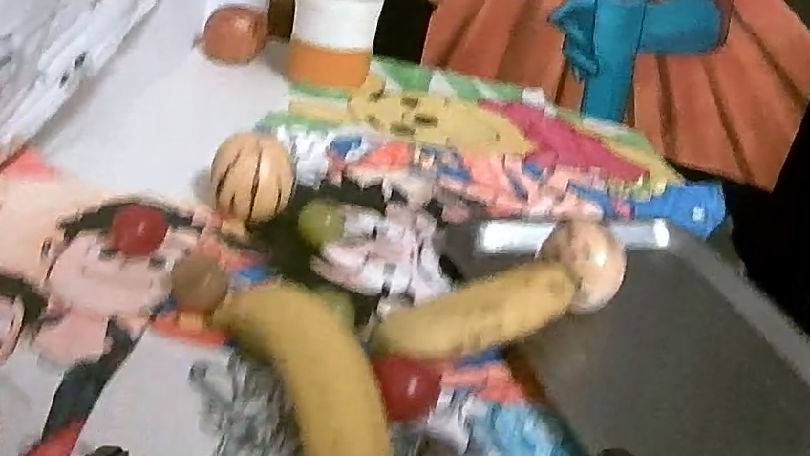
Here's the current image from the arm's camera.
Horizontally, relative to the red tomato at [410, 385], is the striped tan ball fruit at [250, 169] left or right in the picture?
left
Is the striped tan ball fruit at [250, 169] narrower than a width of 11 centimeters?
yes
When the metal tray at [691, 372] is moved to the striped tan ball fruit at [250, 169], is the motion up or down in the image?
up
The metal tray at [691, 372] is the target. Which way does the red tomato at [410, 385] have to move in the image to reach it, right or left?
right
